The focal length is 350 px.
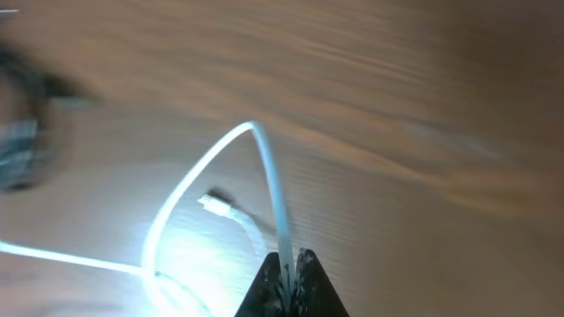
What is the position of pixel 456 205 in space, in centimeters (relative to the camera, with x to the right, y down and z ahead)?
(14.0, 3.7, 28.0)

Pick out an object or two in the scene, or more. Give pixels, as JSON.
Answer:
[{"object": "white cable", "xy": [277, 194]}]

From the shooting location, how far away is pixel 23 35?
304 mm

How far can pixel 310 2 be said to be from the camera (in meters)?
0.28

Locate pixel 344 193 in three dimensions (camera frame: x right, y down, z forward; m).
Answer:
(0.051, 0.028, 0.288)

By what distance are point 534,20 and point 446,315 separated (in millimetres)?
242

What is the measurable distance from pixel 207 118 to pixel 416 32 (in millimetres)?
180

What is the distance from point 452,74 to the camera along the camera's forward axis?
0.899ft

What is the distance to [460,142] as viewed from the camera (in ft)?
0.91

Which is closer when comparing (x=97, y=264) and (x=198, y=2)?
(x=198, y=2)

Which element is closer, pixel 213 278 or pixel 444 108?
pixel 444 108

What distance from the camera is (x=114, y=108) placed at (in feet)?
0.99

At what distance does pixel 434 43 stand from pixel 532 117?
95 millimetres

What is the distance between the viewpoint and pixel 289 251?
0.29m

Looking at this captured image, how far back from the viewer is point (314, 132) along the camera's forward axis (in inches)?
11.29

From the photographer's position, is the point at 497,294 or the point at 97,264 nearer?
the point at 497,294

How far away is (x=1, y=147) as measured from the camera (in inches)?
12.30

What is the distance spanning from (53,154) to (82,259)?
97 millimetres
